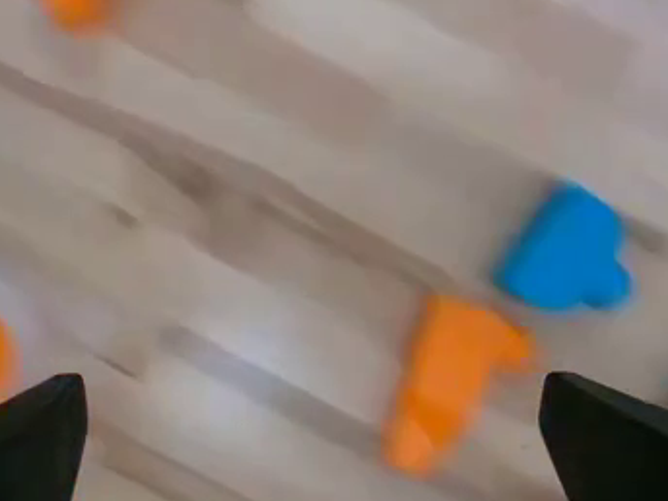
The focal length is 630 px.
**The blue block near (564, 272) sits toward which compass direction, west or east, if this photo was taken with the camera level and looking south? Return JSON.**
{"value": "west"}

**Which side of centre, right or left, is the only one the orange block near (468, 344) is absent from? Return JSON.**
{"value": "left"}

